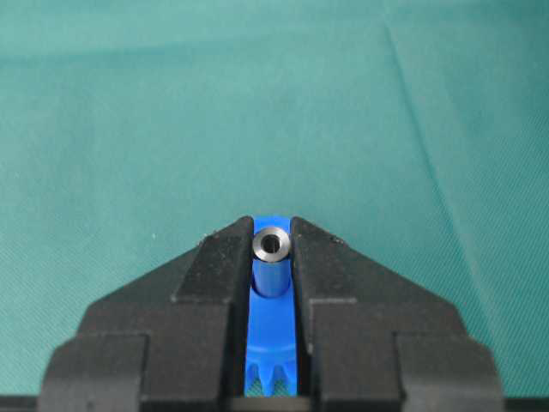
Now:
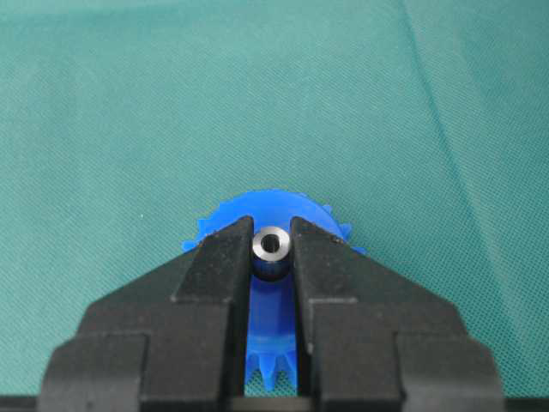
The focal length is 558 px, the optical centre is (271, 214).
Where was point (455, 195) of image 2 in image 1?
[439, 217]
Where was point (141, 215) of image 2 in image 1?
[153, 236]
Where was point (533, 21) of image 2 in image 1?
[511, 59]
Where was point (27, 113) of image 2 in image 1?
[49, 142]
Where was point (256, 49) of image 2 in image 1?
[258, 84]
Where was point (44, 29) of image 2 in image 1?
[64, 66]
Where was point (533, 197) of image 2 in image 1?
[510, 220]
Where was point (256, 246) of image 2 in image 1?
moved
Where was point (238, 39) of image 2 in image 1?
[242, 75]
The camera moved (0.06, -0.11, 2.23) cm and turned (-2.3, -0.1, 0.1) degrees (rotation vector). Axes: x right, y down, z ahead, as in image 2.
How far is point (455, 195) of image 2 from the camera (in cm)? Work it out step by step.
In image 1: (439, 217)
Lens distortion: small
Corrected for the turn = (439, 217) rotated by (2.3, 0.1, -0.1) degrees = (440, 194)
Disparity in x = 440 - 455 = -15 px
Pixels from centre = 440 - 271 = 169 px
Depth = (focal length · move right - pixels from centre · move ahead) / disparity = (558 · 0.06 - 169 · 2.23) / (-15) = (33.48 - 376.87) / (-15) = -343.39 / (-15) = 22.9 cm
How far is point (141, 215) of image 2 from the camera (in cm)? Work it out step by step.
In image 1: (153, 236)
Lens distortion: small
Corrected for the turn = (153, 236) rotated by (2.3, 0.1, -0.1) degrees = (154, 214)
Disparity in x = 154 - 141 = 13 px
Pixels from centre = 154 - 271 = -117 px
Depth = (focal length · move right - pixels from centre · move ahead) / disparity = (558 · 0.06 - (-117) · 2.23) / 13 = (33.48 - (-260.91)) / 13 = 294.39 / 13 = 22.6 cm
